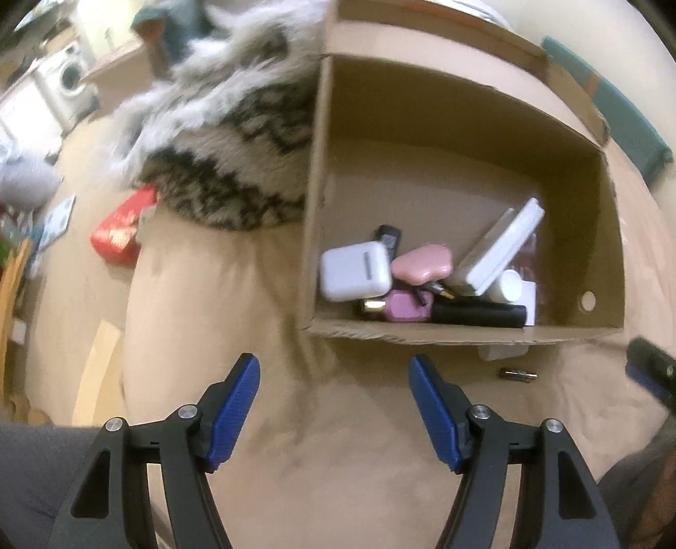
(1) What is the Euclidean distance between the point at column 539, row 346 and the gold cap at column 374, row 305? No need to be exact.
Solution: 7 inches.
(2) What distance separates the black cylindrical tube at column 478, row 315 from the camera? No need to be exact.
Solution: 8 inches.
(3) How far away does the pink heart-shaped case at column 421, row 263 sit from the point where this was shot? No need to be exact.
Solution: 8 inches.
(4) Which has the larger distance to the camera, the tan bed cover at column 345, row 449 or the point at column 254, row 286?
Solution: The point at column 254, row 286.
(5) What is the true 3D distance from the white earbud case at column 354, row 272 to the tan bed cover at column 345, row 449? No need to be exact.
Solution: 5 inches.
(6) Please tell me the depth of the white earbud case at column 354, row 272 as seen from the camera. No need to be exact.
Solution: 8 inches.
